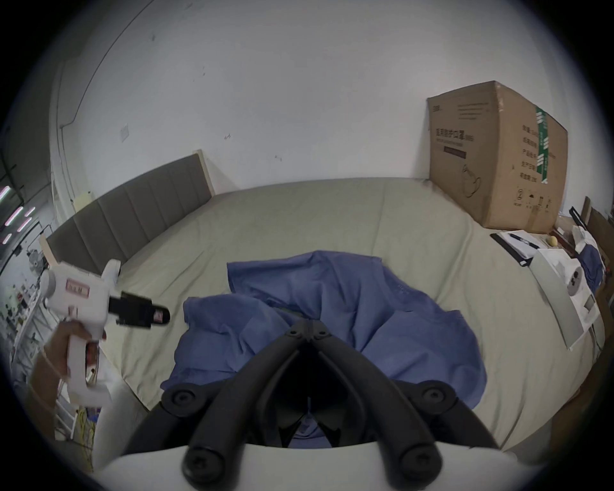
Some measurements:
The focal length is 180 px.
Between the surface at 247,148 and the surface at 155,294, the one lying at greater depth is the surface at 247,148.
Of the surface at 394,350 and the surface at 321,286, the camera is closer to the surface at 394,350.
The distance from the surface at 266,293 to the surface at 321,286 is 0.109 m.
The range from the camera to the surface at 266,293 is 0.333 m.
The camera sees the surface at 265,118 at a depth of 0.913 m.
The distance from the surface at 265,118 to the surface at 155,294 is 1.067 m.
